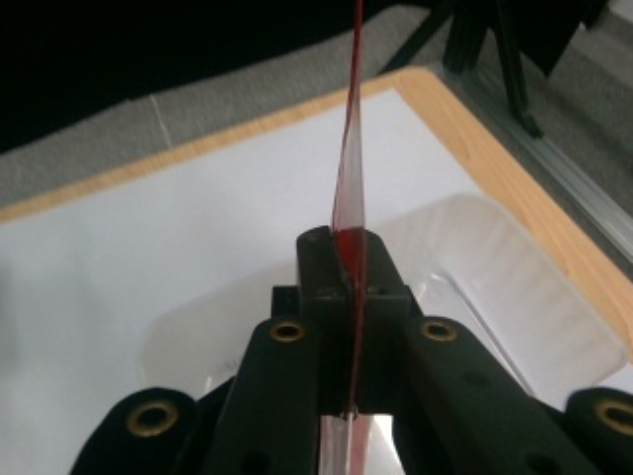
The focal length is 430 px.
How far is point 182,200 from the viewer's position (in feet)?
1.289

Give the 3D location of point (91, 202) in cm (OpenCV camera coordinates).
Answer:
(-21.2, -3.3, 39.6)

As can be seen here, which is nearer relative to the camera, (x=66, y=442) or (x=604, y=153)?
(x=66, y=442)

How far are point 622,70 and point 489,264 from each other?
5.015 feet

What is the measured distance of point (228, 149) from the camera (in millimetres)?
425

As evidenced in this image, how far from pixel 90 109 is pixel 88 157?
0.459 feet

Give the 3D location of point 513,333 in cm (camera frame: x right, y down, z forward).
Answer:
(13.6, 6.6, 30.2)

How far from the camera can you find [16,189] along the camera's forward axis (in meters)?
1.201

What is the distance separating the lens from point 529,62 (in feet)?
4.756

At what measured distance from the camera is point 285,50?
140.4 centimetres

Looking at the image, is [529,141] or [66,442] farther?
[529,141]

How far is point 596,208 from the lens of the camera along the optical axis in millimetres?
1135

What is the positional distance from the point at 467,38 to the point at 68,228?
1335mm

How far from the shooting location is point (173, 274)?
0.354 meters

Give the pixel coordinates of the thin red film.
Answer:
[351,189]

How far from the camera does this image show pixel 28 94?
3.715ft

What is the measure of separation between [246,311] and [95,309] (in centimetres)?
15.2
